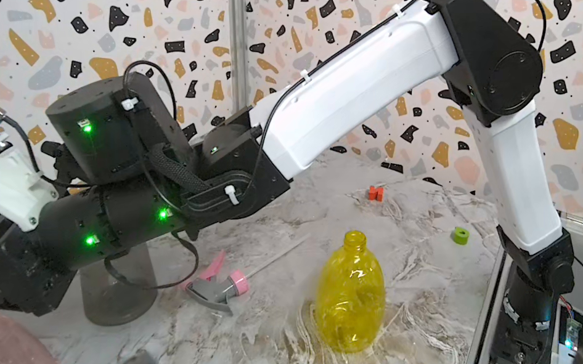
ok so the spot at [498, 114] and the spot at [466, 325], which one is further away from the camera in this shot
the spot at [466, 325]
From the camera's point of view, is the spot at [313, 85] more than 20 inches away? Yes or no?
no
which is nearer, the spot at [129, 47] or the spot at [514, 276]
the spot at [514, 276]
The spot at [351, 242] or the spot at [314, 112], farther from camera?
the spot at [351, 242]
Tell me how far it is between the spot at [314, 112] and the spot at [313, 85].
0.8 inches
Tell me the distance between the spot at [514, 276] and the spot at [129, 47].
30.7 inches
